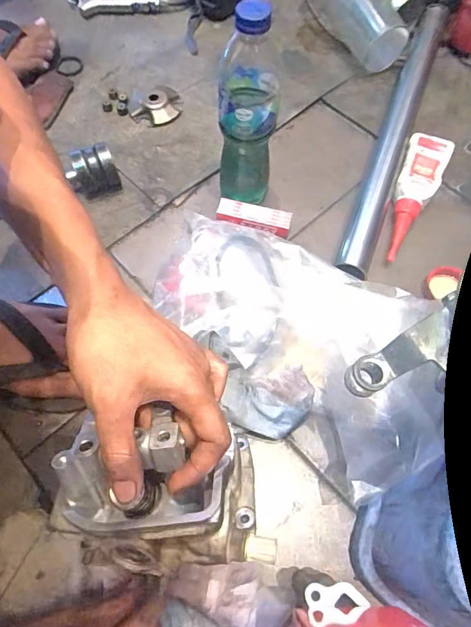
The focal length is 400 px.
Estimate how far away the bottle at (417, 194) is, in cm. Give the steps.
Edge pixels: (432, 135), (389, 263)
Real size ~ 17.3 cm
Size in the image = sqrt((432 - 389)**2 + (263 - 135)**2) = 135 px
Depth = focal length * real size / size in the image = 400 * 17.3 / 135 = 51.3 cm
